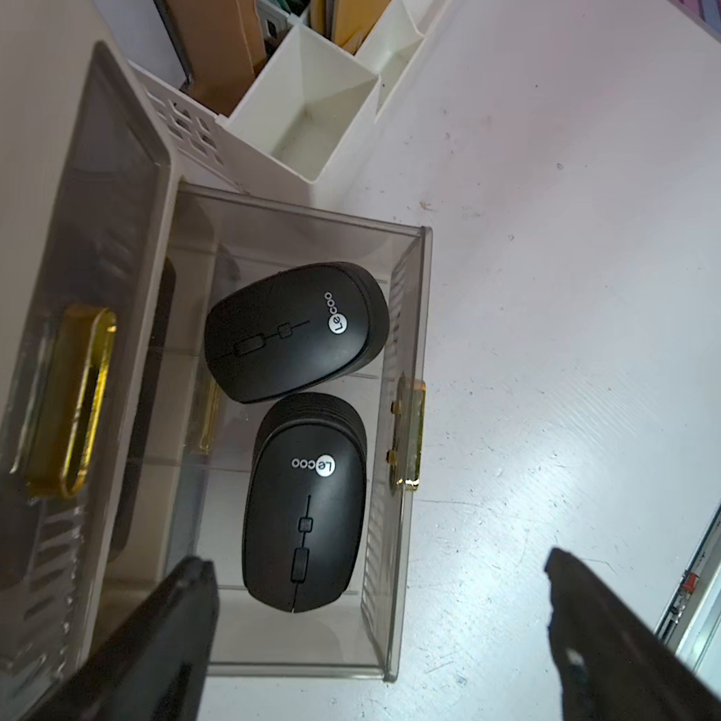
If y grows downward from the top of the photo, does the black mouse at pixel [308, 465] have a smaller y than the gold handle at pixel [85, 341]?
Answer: no
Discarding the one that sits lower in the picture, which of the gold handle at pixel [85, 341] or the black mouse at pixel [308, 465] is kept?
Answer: the gold handle
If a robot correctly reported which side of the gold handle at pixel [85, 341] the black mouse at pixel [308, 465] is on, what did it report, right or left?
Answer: right
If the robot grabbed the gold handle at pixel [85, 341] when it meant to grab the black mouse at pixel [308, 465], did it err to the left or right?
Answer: left
